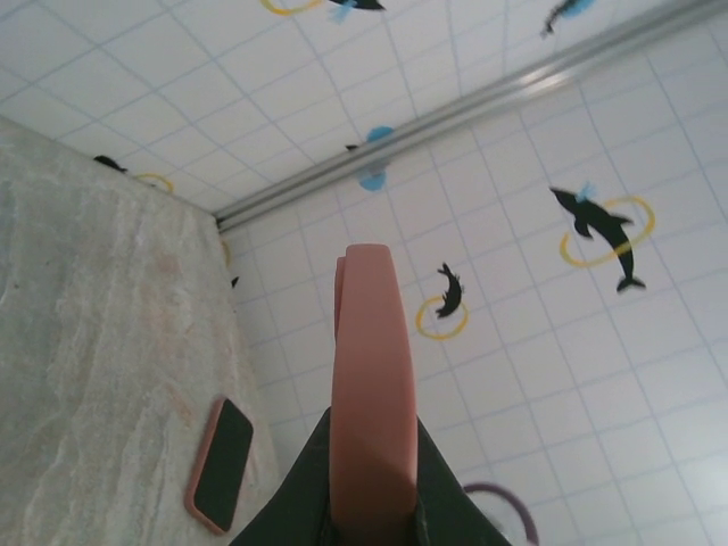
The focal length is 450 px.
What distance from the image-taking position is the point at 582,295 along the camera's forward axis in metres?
0.640

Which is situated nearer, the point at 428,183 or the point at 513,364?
the point at 513,364

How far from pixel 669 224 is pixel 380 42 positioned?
469 mm

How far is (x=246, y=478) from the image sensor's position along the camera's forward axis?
57.0cm

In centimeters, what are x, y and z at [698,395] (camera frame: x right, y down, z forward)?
(44.7, 16.0, 58.6)

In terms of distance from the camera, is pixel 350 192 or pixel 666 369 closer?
pixel 666 369

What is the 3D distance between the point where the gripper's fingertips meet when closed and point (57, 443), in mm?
375

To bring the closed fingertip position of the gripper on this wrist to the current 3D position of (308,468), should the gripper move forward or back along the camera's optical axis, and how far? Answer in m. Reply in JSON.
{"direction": "back", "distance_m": 0.028}

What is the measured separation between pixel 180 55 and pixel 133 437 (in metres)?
0.382

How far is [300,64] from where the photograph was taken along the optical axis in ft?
1.690

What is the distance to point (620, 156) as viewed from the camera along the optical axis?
2.129ft

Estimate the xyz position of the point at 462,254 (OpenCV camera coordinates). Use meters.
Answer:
(0.155, -0.033, 0.694)

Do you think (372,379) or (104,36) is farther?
(104,36)

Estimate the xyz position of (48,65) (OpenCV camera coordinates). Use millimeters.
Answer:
(-292, -195, 409)

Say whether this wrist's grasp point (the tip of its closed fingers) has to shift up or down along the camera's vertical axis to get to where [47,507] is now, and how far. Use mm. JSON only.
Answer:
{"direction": "down", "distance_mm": 143}

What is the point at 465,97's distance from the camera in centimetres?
69.2

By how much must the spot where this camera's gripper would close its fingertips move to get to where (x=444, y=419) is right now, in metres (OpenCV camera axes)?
(0.121, 0.183, 0.574)

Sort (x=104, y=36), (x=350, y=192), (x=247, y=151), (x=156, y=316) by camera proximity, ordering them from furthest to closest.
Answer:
(x=350, y=192), (x=247, y=151), (x=156, y=316), (x=104, y=36)

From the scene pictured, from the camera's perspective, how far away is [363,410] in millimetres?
67

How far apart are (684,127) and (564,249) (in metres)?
0.238

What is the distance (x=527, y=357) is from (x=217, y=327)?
0.449 m

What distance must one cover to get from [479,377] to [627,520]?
263 millimetres

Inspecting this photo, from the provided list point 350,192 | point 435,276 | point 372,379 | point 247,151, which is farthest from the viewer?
point 350,192

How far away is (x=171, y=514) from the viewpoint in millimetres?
437

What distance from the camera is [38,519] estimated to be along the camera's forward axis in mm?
324

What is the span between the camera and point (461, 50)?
0.583 meters

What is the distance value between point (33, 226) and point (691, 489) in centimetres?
81.9
